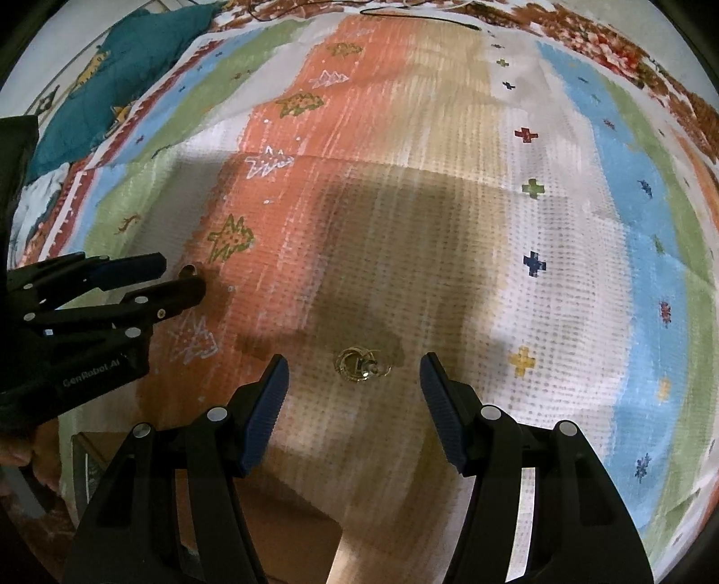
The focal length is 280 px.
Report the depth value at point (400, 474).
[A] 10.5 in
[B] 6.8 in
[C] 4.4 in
C
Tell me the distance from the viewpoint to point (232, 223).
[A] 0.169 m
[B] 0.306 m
A
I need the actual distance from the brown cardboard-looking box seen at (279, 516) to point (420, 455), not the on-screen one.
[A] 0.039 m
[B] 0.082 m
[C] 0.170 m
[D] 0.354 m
B
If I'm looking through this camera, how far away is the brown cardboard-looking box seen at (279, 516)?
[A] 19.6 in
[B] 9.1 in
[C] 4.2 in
C
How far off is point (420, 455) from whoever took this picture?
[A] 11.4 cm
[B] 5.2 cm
A
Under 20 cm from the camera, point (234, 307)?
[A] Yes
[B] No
A
